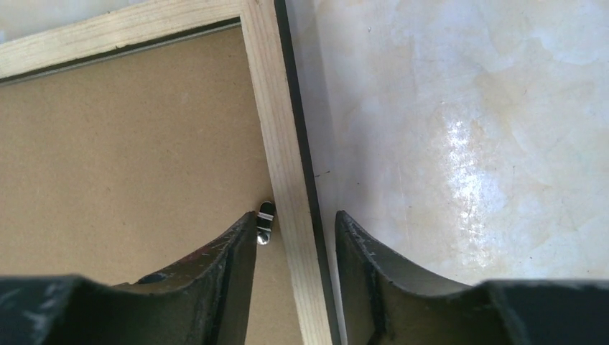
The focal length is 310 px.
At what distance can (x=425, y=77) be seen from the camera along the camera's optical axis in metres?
0.133

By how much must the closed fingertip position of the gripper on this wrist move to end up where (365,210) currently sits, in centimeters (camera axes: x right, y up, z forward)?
(3.4, 0.3, 0.2)

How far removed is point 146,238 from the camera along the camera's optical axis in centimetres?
17.9

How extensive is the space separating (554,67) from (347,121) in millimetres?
84

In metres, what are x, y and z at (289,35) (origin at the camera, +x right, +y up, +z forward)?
(-0.007, 0.063, 0.140)

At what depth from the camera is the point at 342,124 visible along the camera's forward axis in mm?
144

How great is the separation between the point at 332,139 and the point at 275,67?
4.1 cm

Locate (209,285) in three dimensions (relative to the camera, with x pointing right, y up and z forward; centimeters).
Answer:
(-2.1, -2.5, 6.9)

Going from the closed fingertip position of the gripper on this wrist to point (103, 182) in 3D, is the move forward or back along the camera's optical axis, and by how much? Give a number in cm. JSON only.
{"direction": "forward", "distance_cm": 2.8}

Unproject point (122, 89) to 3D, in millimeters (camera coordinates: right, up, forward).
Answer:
(-96, 45, 161)

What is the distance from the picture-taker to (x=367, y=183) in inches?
5.82

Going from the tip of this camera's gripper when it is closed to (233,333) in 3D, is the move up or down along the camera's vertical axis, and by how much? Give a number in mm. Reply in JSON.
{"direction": "down", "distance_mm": 23}

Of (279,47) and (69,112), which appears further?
(69,112)

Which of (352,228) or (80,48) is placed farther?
(80,48)

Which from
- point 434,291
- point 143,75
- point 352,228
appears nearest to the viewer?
point 434,291

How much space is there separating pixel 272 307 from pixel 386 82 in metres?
0.132

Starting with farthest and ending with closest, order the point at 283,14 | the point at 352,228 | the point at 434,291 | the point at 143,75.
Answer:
the point at 143,75 → the point at 283,14 → the point at 352,228 → the point at 434,291

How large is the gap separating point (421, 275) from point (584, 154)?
0.106 meters

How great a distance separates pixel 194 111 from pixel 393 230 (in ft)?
0.376

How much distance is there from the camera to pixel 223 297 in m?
0.075

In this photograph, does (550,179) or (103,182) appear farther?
(103,182)

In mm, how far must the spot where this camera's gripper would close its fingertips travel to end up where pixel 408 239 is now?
55

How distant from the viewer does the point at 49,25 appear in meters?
0.163

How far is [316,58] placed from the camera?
0.140m

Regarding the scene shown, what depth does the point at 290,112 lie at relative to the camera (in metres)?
0.134

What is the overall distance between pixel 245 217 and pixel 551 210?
133 mm

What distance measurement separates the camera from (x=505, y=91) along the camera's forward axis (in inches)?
5.02
